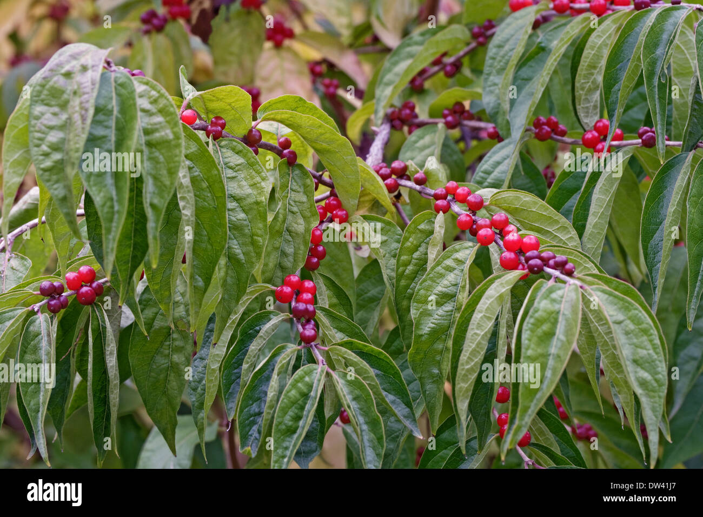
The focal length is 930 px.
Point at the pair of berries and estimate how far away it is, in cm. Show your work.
Pixel: (599, 136)
Edge pixels: (583, 144), (619, 128)
Apparent span = √((619 - 583)² + (144 - 128)²) = 39 px
Real span ≈ 1.5 cm
Depth = focal length · real span / apparent span = 930 · 1.5 / 39 = 35.8 cm
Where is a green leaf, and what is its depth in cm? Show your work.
Pixel: (241, 223)
Edge pixels: (216, 341), (245, 145)
Apparent span = √((245 - 216)² + (341 - 145)²) = 198 px
Real span ≈ 6.0 cm
Depth = focal length · real span / apparent span = 930 · 6.0 / 198 = 28.2 cm
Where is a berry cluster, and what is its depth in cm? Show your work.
Pixel: (300, 304)
Edge pixels: (290, 274), (313, 340)
Apparent span = √((313 - 290)² + (340 - 274)²) = 70 px
Real span ≈ 2.3 cm
Depth = focal length · real span / apparent span = 930 · 2.3 / 70 = 30.6 cm
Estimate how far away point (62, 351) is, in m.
0.308
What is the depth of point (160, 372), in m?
0.311
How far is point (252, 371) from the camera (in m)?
0.292
